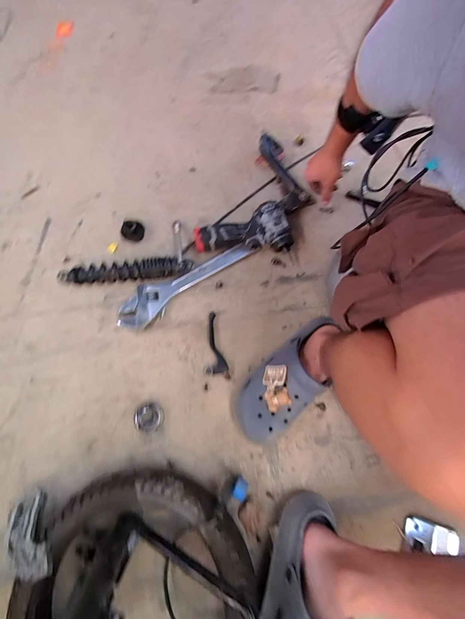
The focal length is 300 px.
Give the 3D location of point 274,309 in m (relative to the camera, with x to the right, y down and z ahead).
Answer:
(0.088, 0.000, 0.621)

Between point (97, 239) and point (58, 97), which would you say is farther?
point (58, 97)

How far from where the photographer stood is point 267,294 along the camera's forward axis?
629 millimetres

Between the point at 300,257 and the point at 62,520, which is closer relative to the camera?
the point at 62,520

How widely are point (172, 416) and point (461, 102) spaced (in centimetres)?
57.1

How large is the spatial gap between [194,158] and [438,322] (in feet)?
2.310

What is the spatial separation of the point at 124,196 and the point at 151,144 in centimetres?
16.7

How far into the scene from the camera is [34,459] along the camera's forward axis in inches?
21.39

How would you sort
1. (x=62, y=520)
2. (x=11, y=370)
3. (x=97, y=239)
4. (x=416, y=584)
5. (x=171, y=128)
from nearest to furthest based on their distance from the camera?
(x=416, y=584) → (x=62, y=520) → (x=11, y=370) → (x=97, y=239) → (x=171, y=128)

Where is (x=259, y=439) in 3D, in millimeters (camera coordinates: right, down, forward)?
(46, 222, 506)

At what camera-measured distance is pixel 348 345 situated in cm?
29.1

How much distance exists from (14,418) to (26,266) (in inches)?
12.66

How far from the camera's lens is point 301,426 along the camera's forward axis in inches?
21.92

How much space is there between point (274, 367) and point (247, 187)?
0.445m

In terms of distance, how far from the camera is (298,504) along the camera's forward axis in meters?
0.496

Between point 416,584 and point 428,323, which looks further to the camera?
point 416,584

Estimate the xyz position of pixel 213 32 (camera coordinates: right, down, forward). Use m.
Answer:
(-0.059, -0.851, 0.910)

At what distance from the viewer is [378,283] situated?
0.289 meters

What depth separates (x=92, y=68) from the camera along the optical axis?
880mm

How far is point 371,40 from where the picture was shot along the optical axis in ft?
0.999

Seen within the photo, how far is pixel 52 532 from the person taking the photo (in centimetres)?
46.1

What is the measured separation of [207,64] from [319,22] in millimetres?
387

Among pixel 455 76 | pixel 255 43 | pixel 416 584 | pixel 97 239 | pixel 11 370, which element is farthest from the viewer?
pixel 255 43
